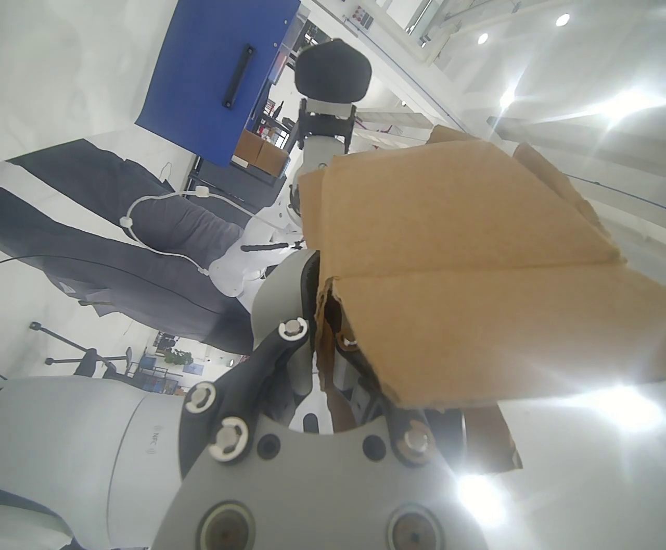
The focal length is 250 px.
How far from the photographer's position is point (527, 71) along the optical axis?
4292 millimetres

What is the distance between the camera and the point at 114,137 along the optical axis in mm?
1655

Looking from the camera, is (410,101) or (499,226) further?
(410,101)

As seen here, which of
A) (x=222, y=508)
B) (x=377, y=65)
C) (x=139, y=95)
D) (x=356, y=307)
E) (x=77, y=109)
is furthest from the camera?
(x=377, y=65)

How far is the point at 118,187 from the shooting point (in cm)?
72.6

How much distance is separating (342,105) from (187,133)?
1.817 ft

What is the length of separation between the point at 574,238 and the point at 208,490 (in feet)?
0.46

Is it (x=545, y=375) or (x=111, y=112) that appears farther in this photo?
(x=111, y=112)

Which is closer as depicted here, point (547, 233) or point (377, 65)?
point (547, 233)

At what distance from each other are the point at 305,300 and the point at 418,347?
0.05 metres

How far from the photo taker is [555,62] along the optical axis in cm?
378.2

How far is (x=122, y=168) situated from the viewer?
0.74m

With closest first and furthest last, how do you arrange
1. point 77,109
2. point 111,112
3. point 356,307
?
1. point 356,307
2. point 77,109
3. point 111,112

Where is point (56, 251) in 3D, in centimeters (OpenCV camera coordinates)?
(-74.3, -6.5, 64.6)

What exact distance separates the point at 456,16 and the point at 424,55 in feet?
3.04

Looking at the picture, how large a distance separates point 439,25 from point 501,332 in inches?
323.37

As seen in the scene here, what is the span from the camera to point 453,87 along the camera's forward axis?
5874mm

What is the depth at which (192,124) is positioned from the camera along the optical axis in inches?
22.80

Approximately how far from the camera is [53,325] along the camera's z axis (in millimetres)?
1807

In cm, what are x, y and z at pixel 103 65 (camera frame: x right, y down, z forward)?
(-30.8, -29.2, 31.4)

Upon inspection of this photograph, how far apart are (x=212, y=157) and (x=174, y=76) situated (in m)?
0.18

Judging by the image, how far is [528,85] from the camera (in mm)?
4372

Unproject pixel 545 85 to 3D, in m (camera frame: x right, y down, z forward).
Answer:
(3.992, -3.412, 4.084)
